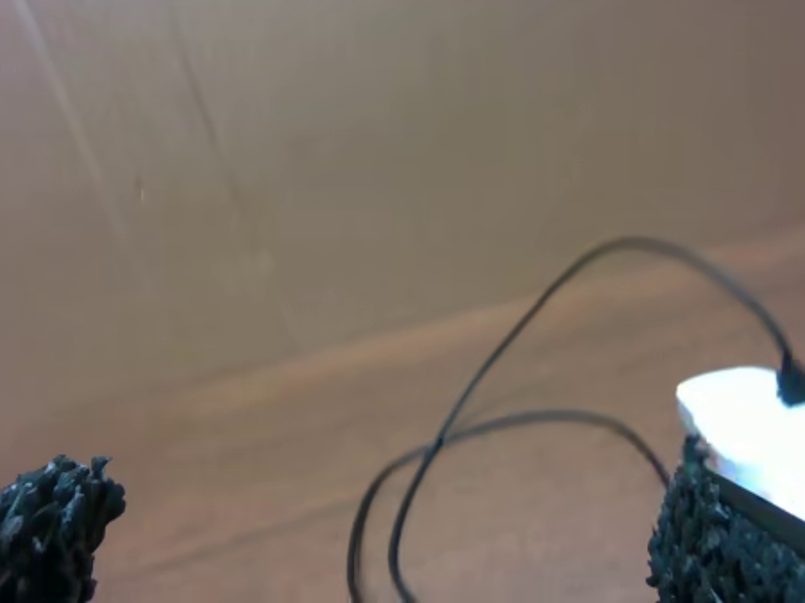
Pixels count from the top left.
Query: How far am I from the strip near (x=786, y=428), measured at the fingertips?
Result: 27.5 cm
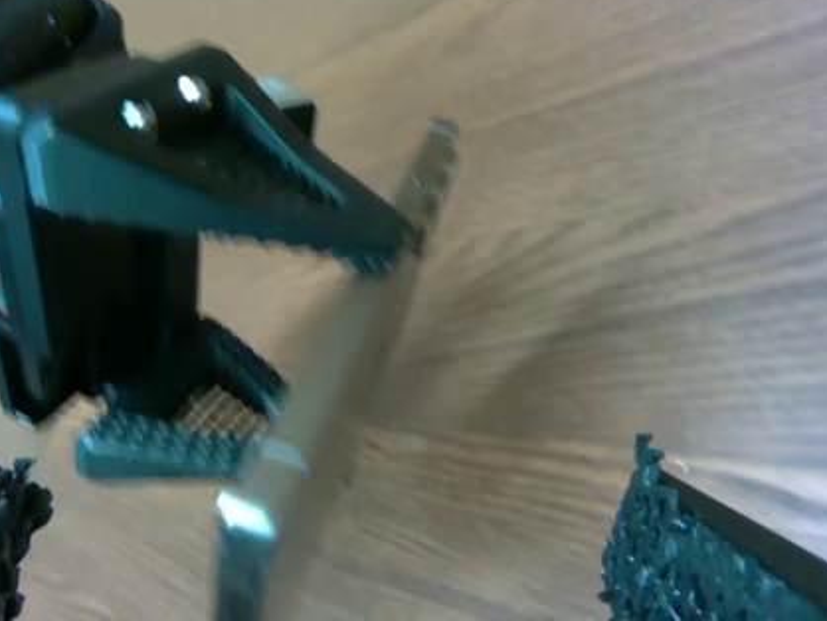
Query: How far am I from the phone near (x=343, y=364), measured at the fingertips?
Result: 2.8 cm
